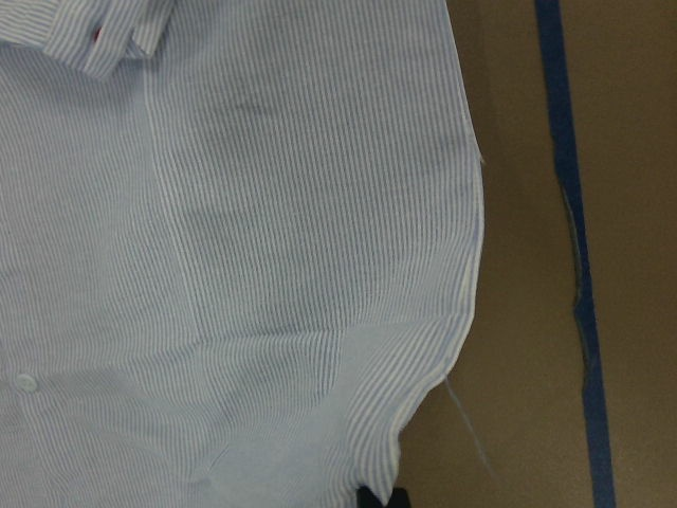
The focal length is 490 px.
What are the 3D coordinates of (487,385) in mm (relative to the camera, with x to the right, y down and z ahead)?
(71, 65, 237)

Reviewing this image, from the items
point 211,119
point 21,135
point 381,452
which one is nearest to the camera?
point 381,452

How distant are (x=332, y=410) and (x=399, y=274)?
0.069 m

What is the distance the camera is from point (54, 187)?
0.861ft

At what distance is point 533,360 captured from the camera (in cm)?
23.1

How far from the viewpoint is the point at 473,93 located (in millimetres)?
217

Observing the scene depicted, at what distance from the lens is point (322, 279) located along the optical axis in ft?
0.787

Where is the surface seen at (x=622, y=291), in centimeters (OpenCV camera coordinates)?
(12.7, 1.8, 21.9)

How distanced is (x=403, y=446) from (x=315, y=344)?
0.230 ft

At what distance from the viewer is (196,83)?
0.237m

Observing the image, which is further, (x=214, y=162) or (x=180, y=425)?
(x=180, y=425)

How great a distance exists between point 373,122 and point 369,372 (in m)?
0.112

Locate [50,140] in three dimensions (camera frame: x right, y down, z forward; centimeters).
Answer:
(-15.4, -6.0, 25.9)

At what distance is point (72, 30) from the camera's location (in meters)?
0.226

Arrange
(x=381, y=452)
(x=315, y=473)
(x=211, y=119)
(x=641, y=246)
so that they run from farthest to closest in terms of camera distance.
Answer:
(x=211, y=119) > (x=641, y=246) > (x=315, y=473) > (x=381, y=452)

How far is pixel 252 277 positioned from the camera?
0.805 feet

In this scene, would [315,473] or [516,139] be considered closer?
[315,473]

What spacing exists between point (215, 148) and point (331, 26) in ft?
0.259

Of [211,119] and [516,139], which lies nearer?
[516,139]

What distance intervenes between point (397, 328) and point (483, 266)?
0.052m

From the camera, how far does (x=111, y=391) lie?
271 mm

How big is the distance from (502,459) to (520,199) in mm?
128

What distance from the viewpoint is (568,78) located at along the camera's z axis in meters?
0.209
